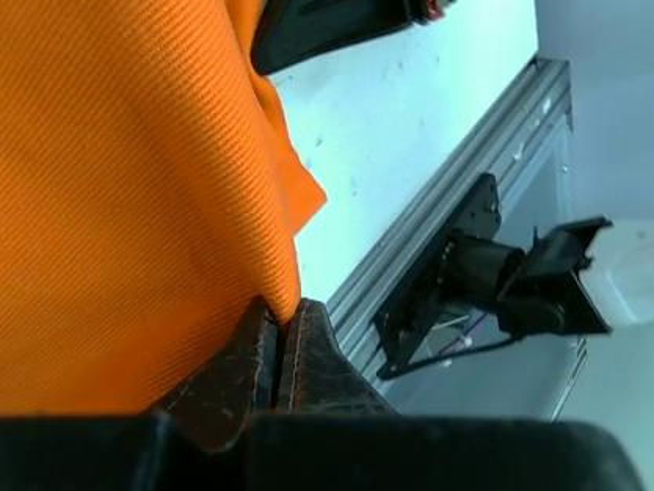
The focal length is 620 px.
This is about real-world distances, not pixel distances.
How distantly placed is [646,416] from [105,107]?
8.749 feet

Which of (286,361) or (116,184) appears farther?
(116,184)

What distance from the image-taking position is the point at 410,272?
1.684 feet

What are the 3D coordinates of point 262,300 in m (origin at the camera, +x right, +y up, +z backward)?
(-0.014, -0.012, -0.137)

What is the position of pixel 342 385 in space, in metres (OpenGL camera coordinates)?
(0.002, -0.021, -0.091)

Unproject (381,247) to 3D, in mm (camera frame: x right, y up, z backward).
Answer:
(42, -1, -475)

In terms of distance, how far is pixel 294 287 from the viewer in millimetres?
137

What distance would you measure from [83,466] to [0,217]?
125mm

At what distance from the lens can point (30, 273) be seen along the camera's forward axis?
0.478ft

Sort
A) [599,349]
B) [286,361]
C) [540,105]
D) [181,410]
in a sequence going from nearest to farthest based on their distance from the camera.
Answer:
1. [181,410]
2. [286,361]
3. [540,105]
4. [599,349]

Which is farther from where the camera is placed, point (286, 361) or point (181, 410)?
point (286, 361)

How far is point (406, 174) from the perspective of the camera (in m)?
0.478

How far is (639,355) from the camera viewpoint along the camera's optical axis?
8.454 ft

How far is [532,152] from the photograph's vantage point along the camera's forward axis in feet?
2.171

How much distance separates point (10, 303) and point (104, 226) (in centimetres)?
3.0

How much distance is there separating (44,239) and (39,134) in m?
0.025

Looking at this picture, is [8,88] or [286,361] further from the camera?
[8,88]

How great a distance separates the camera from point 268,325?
0.401ft

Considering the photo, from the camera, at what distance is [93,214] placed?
143mm

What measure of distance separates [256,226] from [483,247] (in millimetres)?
422

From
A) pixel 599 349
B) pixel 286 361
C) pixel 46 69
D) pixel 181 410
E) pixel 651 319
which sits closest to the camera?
pixel 181 410

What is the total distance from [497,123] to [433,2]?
33.5cm

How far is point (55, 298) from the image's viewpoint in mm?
150
